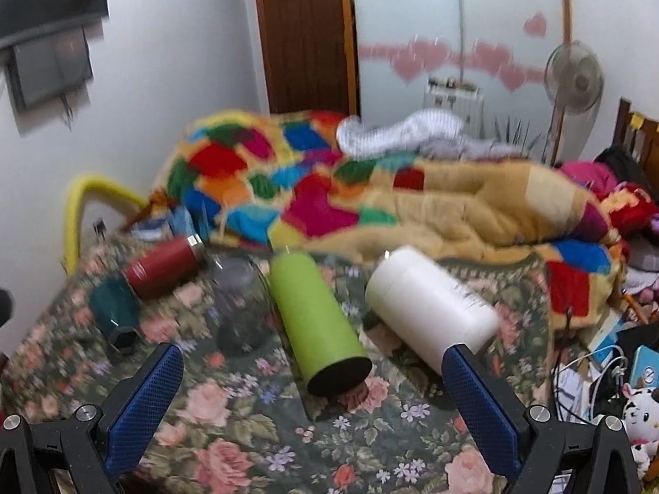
- Looking at the green tumbler at (x=316, y=318), how wide is it in cm? Format: JSON
- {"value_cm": 6.2}
- So which is further, the red bottle at (x=164, y=267) or the green tumbler at (x=316, y=318)? Format: JSON
- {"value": "red bottle"}
- Which is closer: the white cup at (x=428, y=306), the dark teal cup at (x=114, y=313)? Format: JSON
- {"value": "white cup"}
